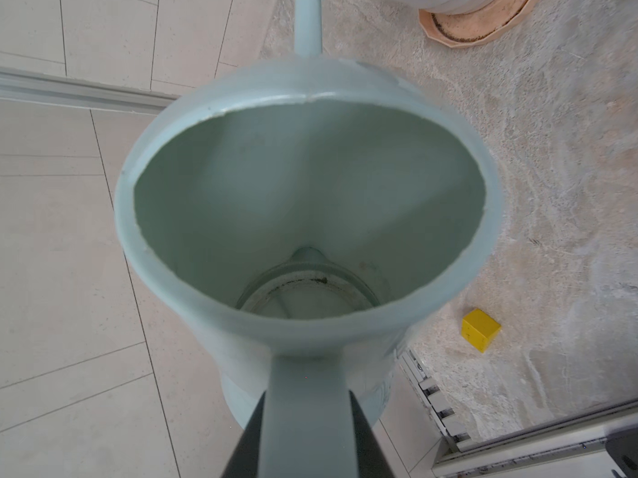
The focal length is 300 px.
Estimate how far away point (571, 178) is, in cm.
27.3
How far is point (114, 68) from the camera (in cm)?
52.4
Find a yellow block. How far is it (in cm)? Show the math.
Position in the image: (479, 331)
Opposite edges: (468, 341), (488, 315)
Span in the image = √((488 − 468)² + (341 − 315)²) = 33 px
Physical span ≈ 3.5 cm
Depth = focal length × physical span / span in the image = 300 × 3.5 / 33 = 31.8 cm
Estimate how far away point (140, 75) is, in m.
0.554
